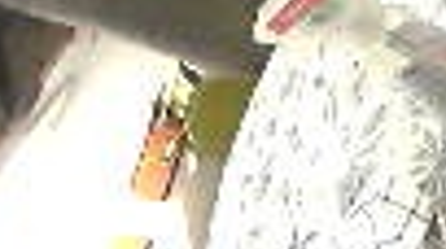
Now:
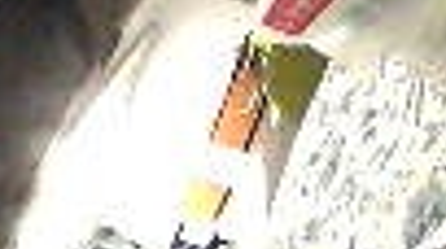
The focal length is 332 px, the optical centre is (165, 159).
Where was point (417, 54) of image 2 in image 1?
[347, 34]
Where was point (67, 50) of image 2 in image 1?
out of view
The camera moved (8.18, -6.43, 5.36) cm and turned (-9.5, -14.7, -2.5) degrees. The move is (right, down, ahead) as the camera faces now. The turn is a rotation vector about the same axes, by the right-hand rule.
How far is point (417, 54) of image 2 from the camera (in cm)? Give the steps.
Same point in image 1: (347, 34)
Lens distortion: too large to triangulate
Depth ≈ 7.0 cm
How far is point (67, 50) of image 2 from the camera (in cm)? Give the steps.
Same point in image 1: out of view, so can't triangulate
Depth ≈ 262.8 cm
